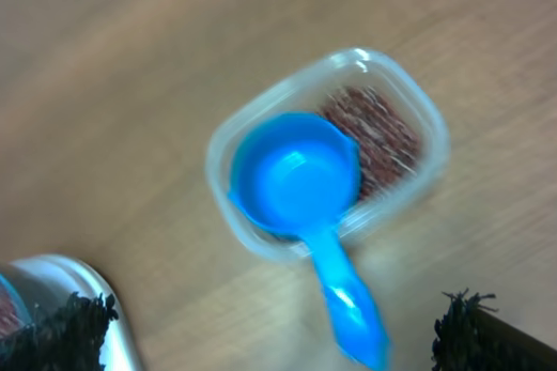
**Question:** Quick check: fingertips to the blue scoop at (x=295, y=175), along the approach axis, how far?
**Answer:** Roughly 0.187 metres.

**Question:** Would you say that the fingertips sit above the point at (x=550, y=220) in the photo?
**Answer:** No.

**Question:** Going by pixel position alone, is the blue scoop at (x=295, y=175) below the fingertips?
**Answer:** No.

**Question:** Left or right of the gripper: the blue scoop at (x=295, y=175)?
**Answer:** Right.

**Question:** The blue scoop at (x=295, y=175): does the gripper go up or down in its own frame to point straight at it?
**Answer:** Down.

